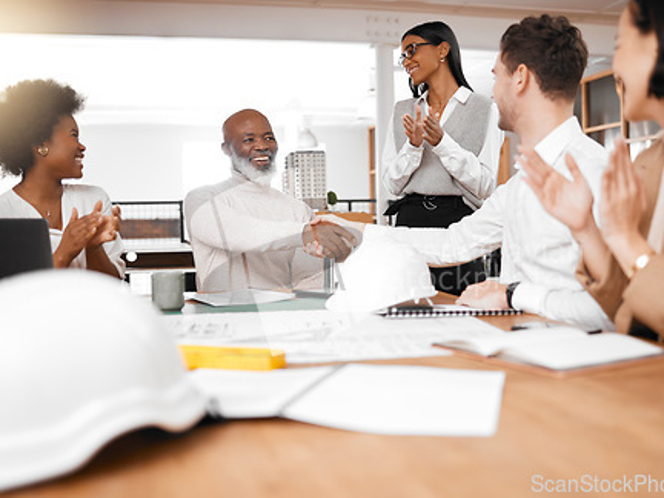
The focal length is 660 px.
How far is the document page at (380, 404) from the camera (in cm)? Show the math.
Edges: (284, 408), (498, 420)
Physical span ≈ 23.5 cm
Apparent span = √((498 - 284)² + (420 - 408)²) = 214 px
Depth = focal length × physical span / apparent span = 660 × 23.5 / 214 = 72.5 cm
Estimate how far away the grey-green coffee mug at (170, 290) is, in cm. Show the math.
Edges: (167, 270), (167, 311)
Physical span ≈ 10.2 cm
Apparent span = 311 - 270 = 41 px
Depth = focal length × physical span / apparent span = 660 × 10.2 / 41 = 164.2 cm
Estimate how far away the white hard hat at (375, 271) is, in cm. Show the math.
Edges: (326, 303), (430, 276)
Physical span ≈ 22.4 cm
Apparent span = √((430 - 326)² + (303 - 276)²) = 107 px
Depth = focal length × physical span / apparent span = 660 × 22.4 / 107 = 138.2 cm
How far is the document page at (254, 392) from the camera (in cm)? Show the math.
Edges: (190, 374), (335, 369)
Physical span ≈ 16.9 cm
Apparent span = √((335 - 190)² + (374 - 369)²) = 145 px
Depth = focal length × physical span / apparent span = 660 × 16.9 / 145 = 76.9 cm
